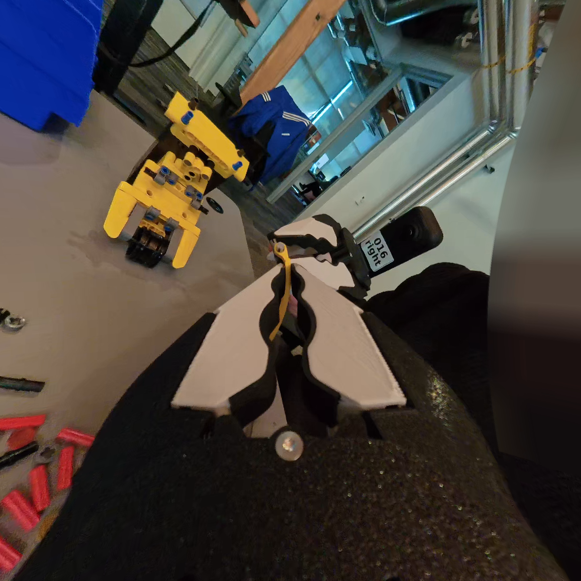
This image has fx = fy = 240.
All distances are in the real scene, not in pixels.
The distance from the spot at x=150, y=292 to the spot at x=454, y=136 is 3465 millimeters.
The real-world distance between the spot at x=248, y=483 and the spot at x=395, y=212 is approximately 3210 millimeters.
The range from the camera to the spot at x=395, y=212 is 2855 millimeters.
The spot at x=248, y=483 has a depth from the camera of 46 millimeters.
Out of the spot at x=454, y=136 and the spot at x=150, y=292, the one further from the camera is the spot at x=454, y=136.
